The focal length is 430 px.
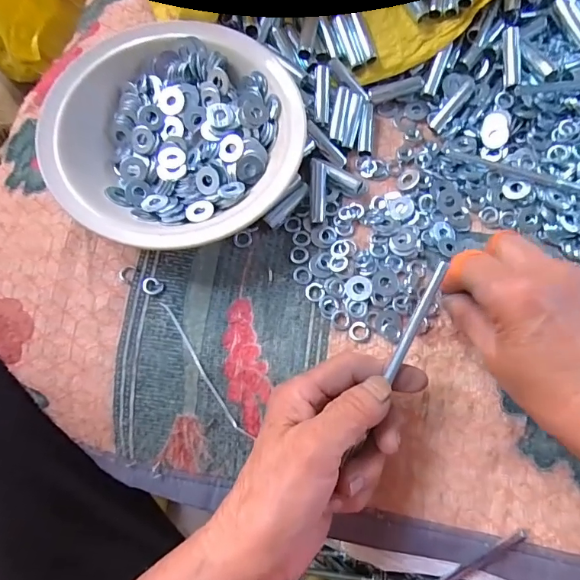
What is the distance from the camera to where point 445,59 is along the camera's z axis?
0.327 meters

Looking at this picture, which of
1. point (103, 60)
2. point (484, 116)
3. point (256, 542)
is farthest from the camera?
point (484, 116)

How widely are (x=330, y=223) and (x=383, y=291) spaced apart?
6.4 centimetres

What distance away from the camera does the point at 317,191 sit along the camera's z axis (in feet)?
1.017

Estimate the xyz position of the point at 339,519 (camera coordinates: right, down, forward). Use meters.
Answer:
(0.033, 0.153, 0.285)

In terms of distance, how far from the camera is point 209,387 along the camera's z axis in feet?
0.944

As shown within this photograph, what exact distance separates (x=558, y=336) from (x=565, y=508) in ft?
0.426

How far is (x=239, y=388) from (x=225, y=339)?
0.110 feet

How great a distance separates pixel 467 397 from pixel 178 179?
243 mm

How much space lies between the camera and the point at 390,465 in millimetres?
283

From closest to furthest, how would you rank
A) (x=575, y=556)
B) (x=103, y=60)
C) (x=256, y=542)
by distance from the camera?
(x=256, y=542) → (x=575, y=556) → (x=103, y=60)

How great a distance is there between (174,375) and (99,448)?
8.1cm

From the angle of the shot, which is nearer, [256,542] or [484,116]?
[256,542]

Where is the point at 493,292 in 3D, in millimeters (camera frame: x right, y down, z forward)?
(108, 1, 228)

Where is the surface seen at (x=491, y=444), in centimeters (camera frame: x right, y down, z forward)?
(12.9, 9.8, 27.2)

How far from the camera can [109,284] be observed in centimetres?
29.8

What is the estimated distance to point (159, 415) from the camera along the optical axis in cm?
29.0

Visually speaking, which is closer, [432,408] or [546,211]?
[432,408]

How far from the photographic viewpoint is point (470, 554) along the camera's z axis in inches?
10.71

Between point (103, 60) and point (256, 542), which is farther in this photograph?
point (103, 60)

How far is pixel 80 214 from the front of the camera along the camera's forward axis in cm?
26.4

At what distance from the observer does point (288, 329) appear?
0.961ft

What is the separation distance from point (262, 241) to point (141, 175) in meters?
0.096
